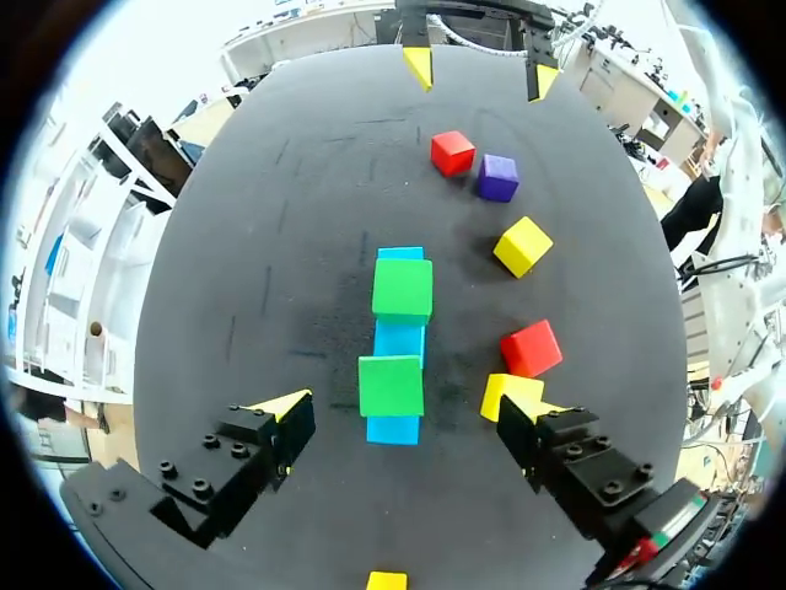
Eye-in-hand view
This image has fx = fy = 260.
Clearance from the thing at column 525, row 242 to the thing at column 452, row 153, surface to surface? Roughly 3 inches
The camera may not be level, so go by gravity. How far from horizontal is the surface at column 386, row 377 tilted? Roughly 1 deg
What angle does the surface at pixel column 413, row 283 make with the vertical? Roughly 89 deg
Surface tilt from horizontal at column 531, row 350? Roughly 2 deg
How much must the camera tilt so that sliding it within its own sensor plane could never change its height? Roughly 18 deg
